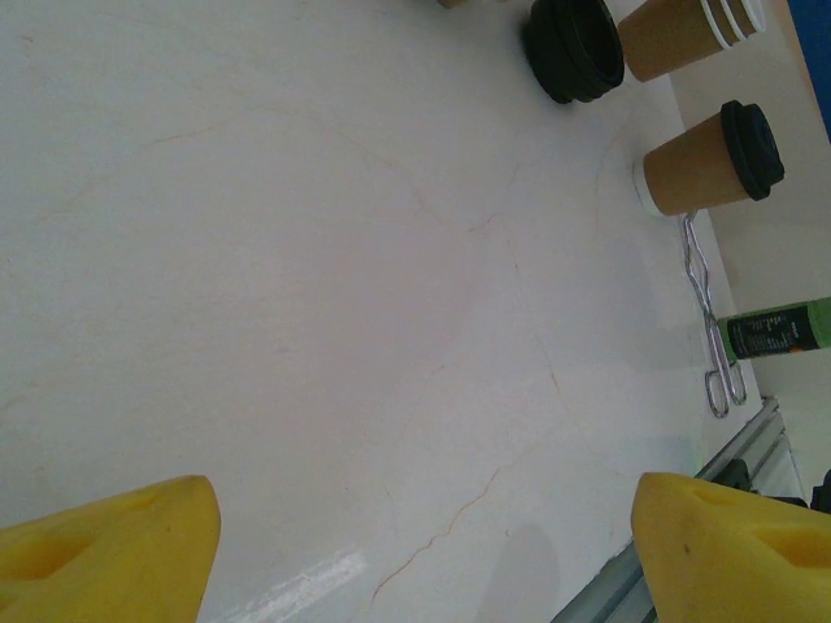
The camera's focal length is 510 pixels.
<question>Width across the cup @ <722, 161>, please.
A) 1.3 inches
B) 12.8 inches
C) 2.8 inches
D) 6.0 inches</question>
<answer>C) 2.8 inches</answer>
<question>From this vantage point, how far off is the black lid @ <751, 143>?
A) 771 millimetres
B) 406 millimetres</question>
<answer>B) 406 millimetres</answer>
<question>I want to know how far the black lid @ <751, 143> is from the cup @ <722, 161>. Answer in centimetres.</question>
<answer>2.3 centimetres</answer>
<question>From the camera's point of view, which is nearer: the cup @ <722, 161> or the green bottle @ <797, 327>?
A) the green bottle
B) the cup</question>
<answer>B) the cup</answer>
